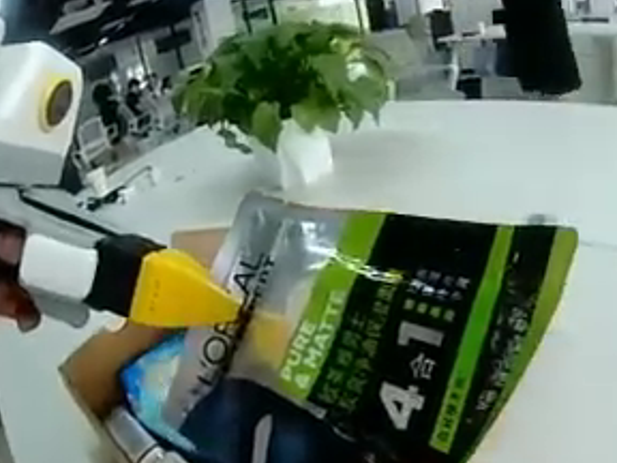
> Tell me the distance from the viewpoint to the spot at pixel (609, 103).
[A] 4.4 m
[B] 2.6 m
B
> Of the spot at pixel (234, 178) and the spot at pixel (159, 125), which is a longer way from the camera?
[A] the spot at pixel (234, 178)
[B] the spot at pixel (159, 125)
B
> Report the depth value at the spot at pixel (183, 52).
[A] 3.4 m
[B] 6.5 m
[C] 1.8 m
B
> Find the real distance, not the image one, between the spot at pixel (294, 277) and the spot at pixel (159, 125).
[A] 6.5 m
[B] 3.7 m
A
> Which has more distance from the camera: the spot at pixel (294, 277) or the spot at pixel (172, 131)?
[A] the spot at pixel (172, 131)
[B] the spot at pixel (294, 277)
A
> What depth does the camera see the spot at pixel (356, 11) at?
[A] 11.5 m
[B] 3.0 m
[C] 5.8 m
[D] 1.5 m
C
